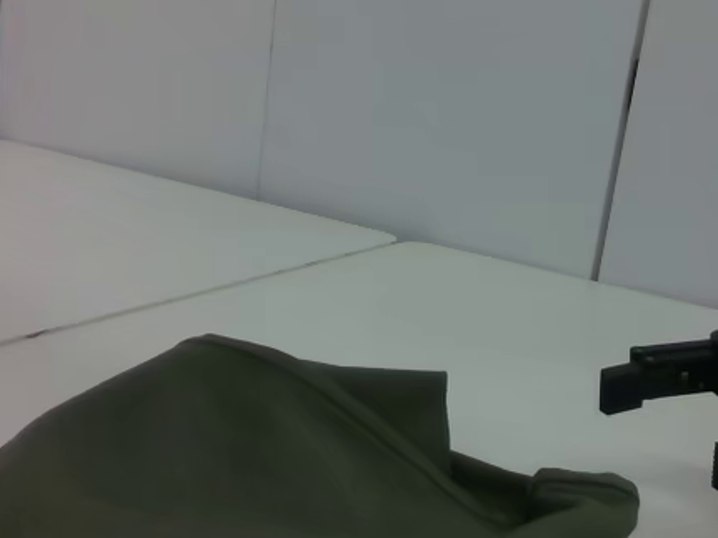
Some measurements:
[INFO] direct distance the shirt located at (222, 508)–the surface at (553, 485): 13.4 cm
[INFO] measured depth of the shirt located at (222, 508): 39.0 cm
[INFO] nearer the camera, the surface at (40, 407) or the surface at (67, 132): The surface at (40, 407)
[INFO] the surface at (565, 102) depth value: 86.7 cm
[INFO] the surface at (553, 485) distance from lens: 41.6 cm
